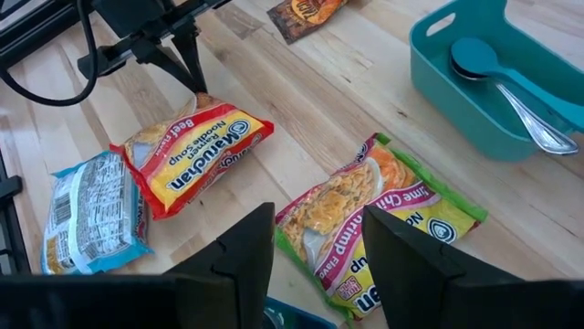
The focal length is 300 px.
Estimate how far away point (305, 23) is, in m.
0.393
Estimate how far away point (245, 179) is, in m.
0.320
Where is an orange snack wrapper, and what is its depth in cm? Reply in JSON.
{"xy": [181, 152], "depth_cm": 29.3}
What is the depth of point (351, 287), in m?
0.218
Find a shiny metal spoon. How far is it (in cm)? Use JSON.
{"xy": [550, 140], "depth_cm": 20.6}
